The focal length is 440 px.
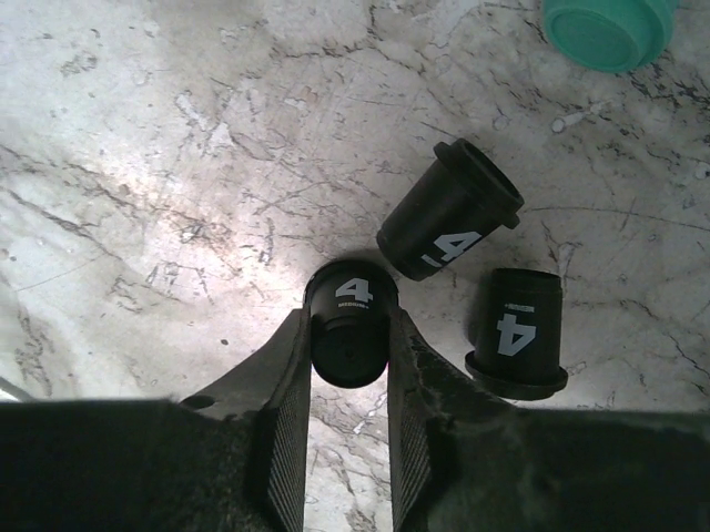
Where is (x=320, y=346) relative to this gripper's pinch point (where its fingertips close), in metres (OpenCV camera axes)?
(-0.006, 0.005, -0.017)

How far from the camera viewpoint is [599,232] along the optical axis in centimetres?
16.5

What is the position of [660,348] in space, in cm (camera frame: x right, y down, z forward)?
(12.7, 3.4, 18.0)

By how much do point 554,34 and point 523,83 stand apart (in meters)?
0.018

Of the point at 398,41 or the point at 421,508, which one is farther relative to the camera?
the point at 398,41

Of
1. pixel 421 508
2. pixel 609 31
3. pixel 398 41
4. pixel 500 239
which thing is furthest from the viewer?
pixel 500 239

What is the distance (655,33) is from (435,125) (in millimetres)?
66

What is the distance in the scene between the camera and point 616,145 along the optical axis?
154mm

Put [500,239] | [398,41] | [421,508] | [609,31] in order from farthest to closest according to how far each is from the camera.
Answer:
[500,239], [398,41], [609,31], [421,508]

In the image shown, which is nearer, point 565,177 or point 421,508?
point 421,508

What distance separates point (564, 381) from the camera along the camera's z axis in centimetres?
15.4

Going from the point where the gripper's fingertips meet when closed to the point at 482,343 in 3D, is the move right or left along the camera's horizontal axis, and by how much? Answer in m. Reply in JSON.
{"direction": "right", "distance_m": 0.051}

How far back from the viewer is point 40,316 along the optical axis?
182mm

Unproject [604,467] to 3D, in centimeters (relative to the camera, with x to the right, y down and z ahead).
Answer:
(1.8, 1.4, 3.1)

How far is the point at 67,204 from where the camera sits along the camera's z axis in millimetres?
166

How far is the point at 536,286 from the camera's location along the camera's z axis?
0.486ft

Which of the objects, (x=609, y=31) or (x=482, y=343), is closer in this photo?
(x=609, y=31)

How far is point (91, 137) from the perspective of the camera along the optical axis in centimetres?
15.7

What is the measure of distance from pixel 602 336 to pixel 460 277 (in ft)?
0.217

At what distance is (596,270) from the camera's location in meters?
0.170

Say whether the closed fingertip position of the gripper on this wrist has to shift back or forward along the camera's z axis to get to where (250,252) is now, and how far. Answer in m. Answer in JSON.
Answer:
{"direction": "forward", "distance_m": 0.022}

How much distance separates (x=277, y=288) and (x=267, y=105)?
6.9 centimetres

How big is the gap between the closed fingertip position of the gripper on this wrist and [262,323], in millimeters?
46

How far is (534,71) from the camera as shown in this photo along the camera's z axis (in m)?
0.147

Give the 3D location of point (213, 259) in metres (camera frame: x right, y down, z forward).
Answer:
(-0.057, -0.003, 0.172)

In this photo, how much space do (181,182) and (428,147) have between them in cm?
9.2

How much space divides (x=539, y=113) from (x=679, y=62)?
0.156ft
